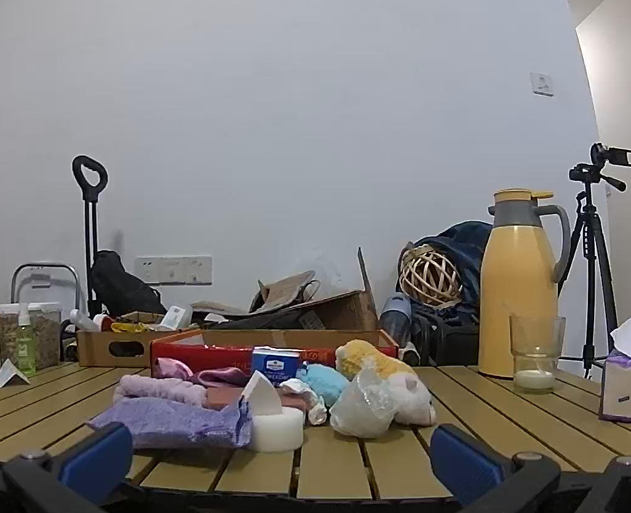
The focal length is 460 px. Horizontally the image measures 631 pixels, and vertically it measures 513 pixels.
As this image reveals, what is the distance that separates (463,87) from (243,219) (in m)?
0.85

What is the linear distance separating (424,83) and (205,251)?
900mm

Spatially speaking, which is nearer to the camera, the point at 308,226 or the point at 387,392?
the point at 387,392

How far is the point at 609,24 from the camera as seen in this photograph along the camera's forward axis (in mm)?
2335

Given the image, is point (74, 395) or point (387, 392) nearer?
point (387, 392)

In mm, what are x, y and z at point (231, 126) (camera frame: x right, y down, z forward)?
(-260, -421, 1410)

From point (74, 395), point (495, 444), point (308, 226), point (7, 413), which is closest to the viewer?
point (495, 444)

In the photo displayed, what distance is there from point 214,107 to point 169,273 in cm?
55.5

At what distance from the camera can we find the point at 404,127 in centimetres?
141.0

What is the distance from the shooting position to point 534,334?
56.7 centimetres

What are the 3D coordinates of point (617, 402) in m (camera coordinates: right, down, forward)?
(0.332, 0.143, 0.400)

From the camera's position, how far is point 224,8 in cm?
144.2

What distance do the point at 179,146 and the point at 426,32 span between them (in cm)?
92.8

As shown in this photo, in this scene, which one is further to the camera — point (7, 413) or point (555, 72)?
point (555, 72)

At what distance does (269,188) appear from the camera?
1394 mm

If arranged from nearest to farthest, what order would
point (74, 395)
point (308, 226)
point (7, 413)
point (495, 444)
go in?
1. point (495, 444)
2. point (7, 413)
3. point (74, 395)
4. point (308, 226)

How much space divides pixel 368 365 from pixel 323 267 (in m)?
0.84

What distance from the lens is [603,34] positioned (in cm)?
242.5

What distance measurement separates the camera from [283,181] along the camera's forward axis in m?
1.40

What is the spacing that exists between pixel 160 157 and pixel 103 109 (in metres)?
0.30

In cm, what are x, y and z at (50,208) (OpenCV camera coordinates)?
(-90.4, -19.1, 138.7)

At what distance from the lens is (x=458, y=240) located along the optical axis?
4.056 feet

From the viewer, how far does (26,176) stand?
4.571 feet
